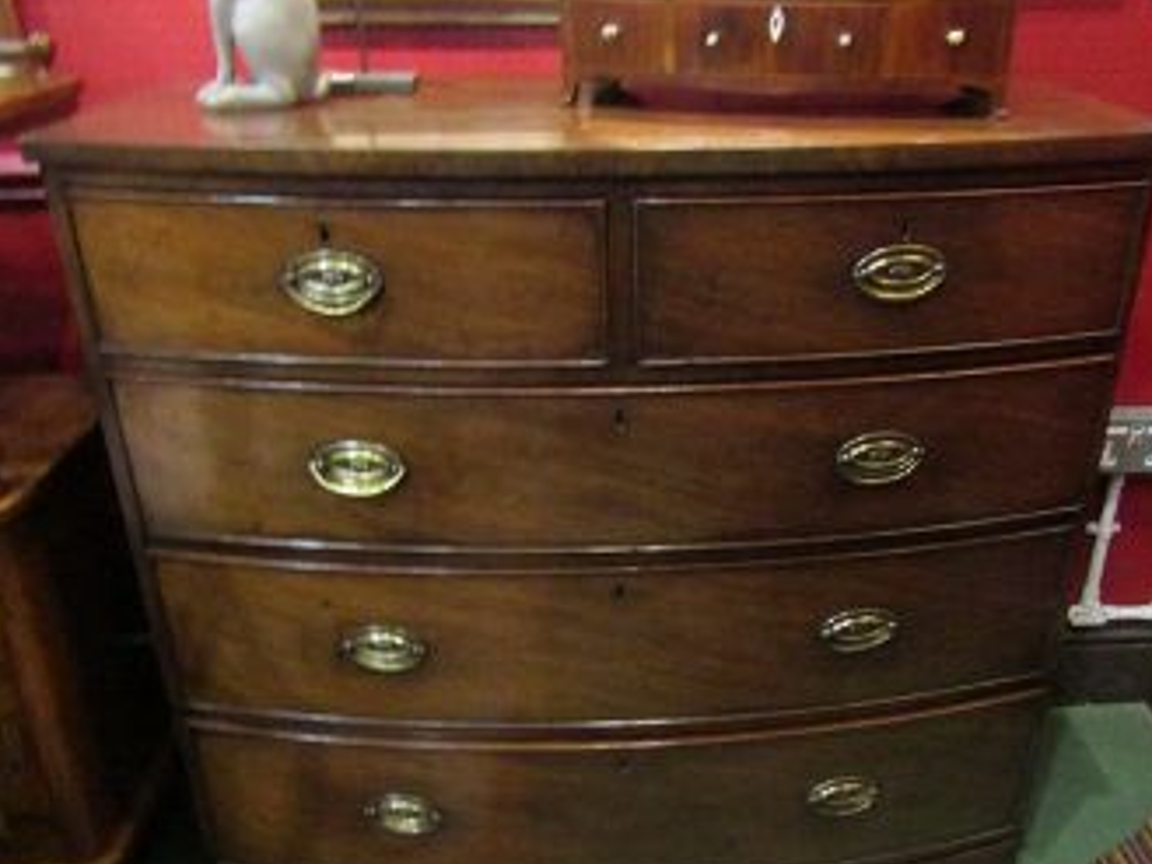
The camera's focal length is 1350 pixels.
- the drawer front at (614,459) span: 3.1 feet.
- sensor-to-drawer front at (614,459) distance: 4.4 feet.
